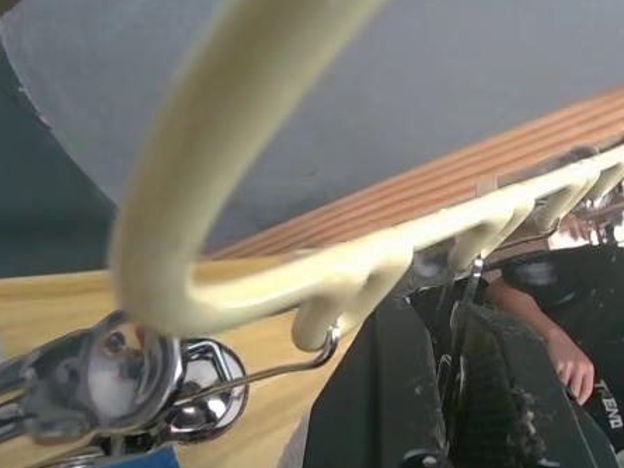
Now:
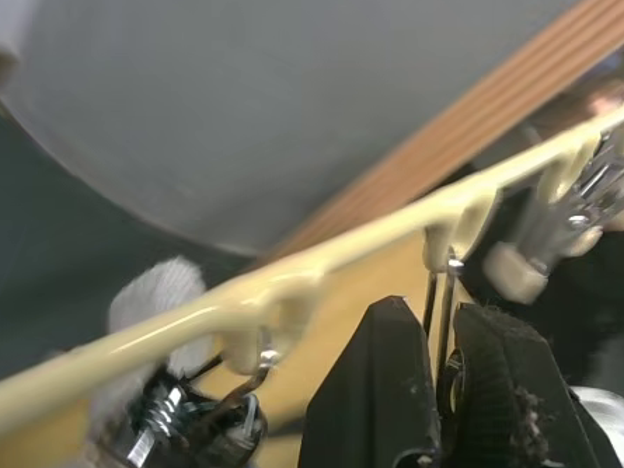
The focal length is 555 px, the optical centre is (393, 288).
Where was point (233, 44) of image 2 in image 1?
hidden
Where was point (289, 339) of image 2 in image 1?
moved
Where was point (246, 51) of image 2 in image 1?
hidden
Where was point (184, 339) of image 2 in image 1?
moved
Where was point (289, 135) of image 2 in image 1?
[273, 150]
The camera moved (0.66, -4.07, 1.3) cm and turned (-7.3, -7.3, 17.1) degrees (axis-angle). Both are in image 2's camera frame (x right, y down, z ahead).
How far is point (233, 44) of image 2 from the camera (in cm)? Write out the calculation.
Match in image 1: hidden, so can't triangulate
Estimated depth ≈ 78.8 cm
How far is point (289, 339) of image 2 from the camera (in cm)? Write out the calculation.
Match in image 1: it moved, so can't triangulate
Estimated depth ≈ 8.2 cm
